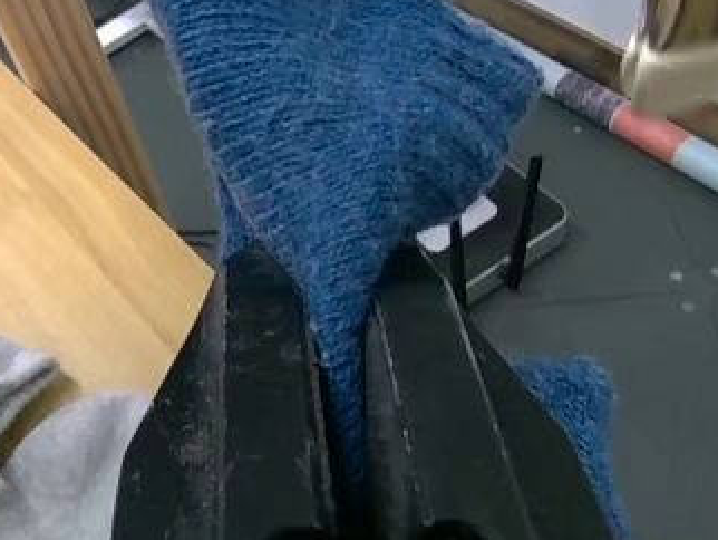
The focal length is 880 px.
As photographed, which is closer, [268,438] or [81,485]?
[268,438]

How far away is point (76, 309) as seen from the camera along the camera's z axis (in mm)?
347

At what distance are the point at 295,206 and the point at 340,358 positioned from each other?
0.051 feet

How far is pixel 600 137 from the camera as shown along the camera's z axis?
1.181 m

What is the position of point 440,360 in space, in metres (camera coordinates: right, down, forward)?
(0.006, 0.007, 0.069)

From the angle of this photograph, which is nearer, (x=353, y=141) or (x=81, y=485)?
(x=353, y=141)

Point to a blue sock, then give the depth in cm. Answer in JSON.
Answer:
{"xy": [335, 90], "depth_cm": 8.7}

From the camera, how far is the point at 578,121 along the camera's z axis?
3.945 feet

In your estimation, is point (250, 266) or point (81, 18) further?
point (81, 18)

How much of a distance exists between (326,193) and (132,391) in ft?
0.831

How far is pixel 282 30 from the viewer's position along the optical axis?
8.8 centimetres

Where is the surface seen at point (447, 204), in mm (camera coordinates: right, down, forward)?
(9, -7, 89)

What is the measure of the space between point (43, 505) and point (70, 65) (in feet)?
0.860

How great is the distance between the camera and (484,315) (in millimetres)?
1039

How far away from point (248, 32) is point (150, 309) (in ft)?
0.872

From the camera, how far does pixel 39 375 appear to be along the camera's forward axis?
31.9 centimetres

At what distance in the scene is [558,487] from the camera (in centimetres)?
6.6

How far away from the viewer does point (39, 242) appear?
0.376 meters
